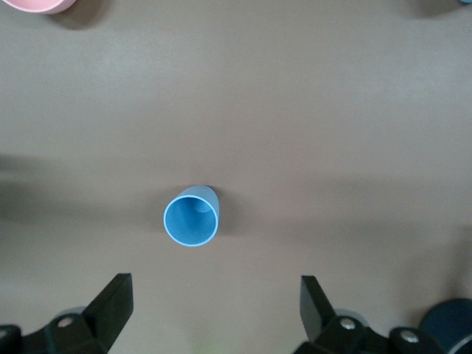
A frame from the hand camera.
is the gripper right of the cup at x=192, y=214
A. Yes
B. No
A. Yes
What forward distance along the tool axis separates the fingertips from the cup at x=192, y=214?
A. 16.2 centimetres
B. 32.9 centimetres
B. 32.9 centimetres
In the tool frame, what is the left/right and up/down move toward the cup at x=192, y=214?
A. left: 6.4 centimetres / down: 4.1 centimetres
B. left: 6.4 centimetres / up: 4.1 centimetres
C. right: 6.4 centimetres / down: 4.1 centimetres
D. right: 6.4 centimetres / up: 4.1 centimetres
A. left: 6.4 centimetres / down: 4.1 centimetres
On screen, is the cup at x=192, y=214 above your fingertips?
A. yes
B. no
A. yes
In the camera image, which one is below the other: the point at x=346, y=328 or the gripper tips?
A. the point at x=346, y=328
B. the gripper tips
A. the point at x=346, y=328
